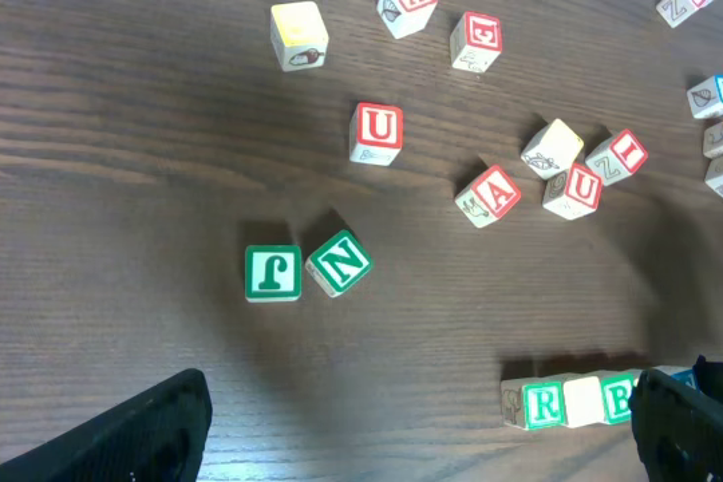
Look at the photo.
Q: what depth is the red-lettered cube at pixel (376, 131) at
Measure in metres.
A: Around 0.286 m.
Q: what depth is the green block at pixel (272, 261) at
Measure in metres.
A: Around 0.249 m.
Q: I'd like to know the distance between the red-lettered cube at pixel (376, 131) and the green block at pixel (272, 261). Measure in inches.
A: I get 4.2 in.
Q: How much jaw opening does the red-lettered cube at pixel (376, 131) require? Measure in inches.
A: Somewhere near 1.4 in.
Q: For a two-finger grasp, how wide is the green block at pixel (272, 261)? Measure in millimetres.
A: Something like 30 mm.
